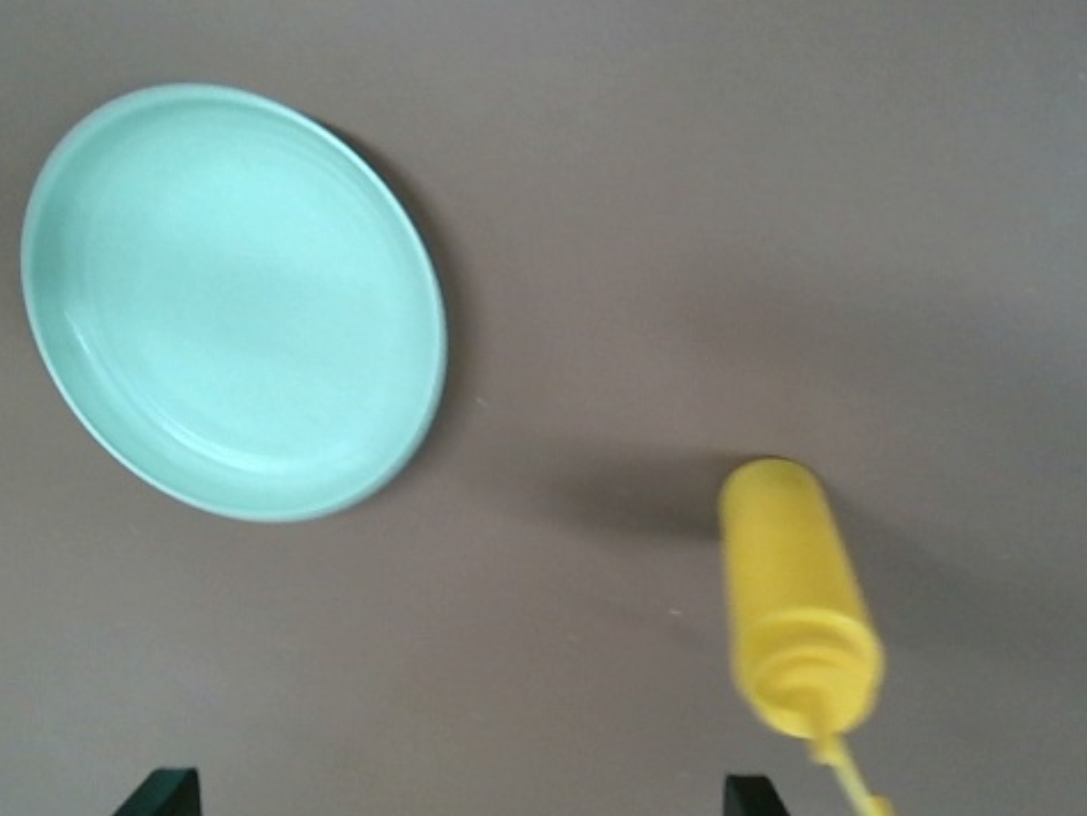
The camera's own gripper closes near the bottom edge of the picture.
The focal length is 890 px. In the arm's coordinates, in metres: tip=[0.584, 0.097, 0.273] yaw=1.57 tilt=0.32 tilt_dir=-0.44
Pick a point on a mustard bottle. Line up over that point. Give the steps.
Mustard bottle: at (793, 596)
Spot straight below the gripper: (581, 369)
Offset right in the image: about 0.084 m
Offset up in the image: about -0.045 m
Image right, in the arm's axes = (cos(yaw), sin(yaw)) = (cos(1.57), sin(1.57)) = (0.001, 1.000)
Image up, in the arm's axes = (-sin(yaw), cos(yaw)) = (-1.000, 0.001)
Move = offset right * image right + offset up * image up = 0.084 * (0.001, 1.000) + (-0.045) * (-1.000, 0.001) = (0.045, 0.084) m
Goal = tip + move = (0.584, 0.097) + (0.045, 0.084) = (0.629, 0.181) m
Distance to move = sqrt(0.045^2 + 0.084^2) = 0.095 m
Lined up to begin with (within 0.02 m)? 0.095 >= 0.02, so no
